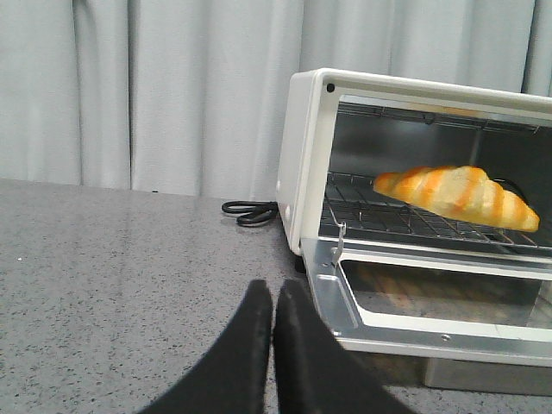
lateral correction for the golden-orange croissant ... right
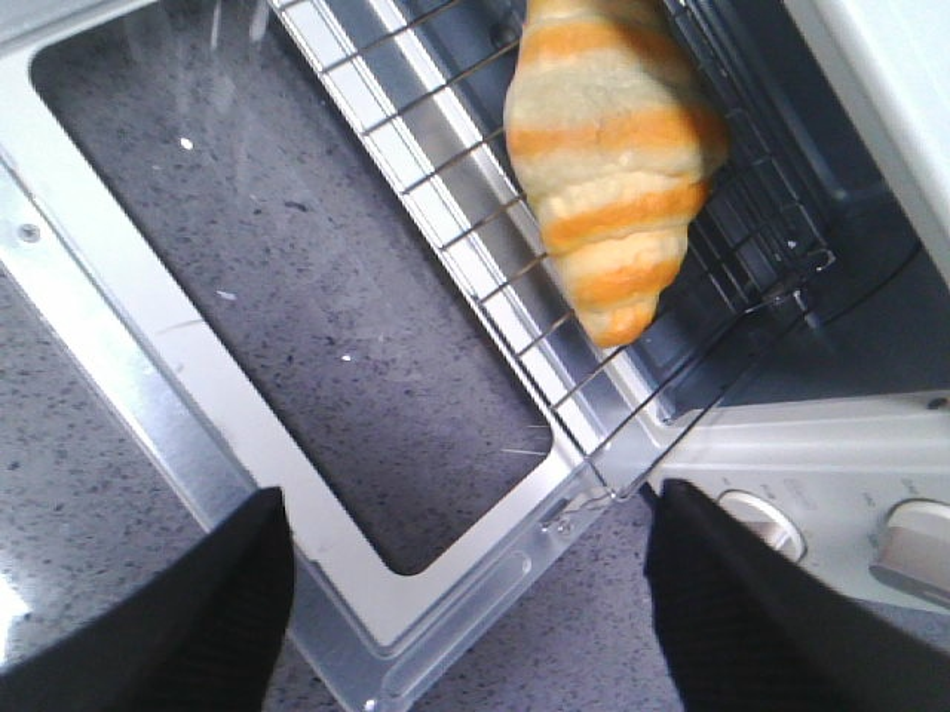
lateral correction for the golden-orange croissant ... right
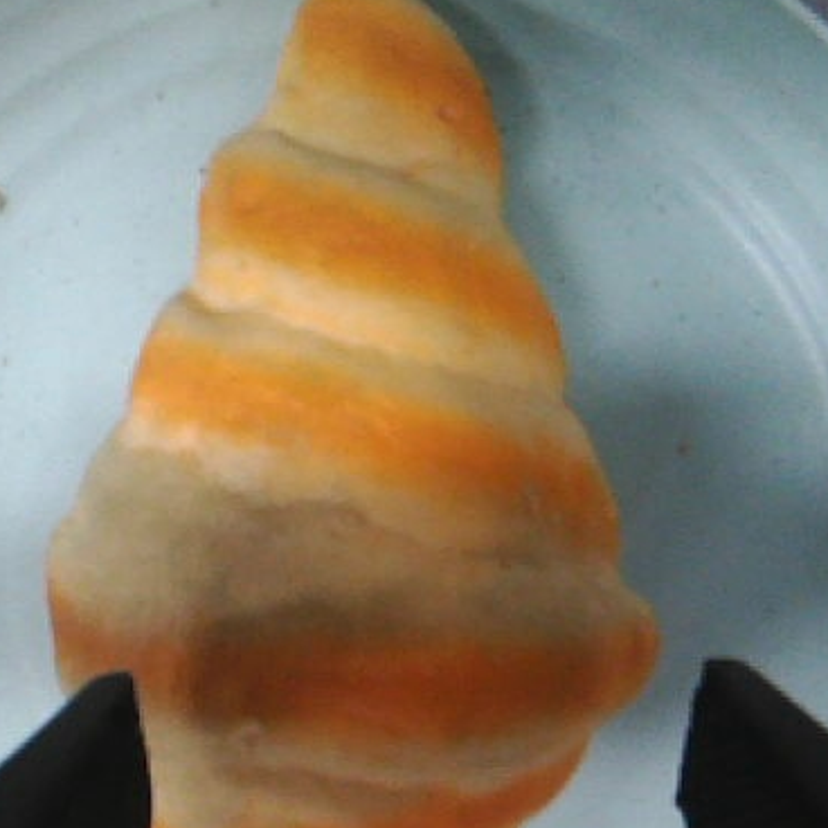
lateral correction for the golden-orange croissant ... left
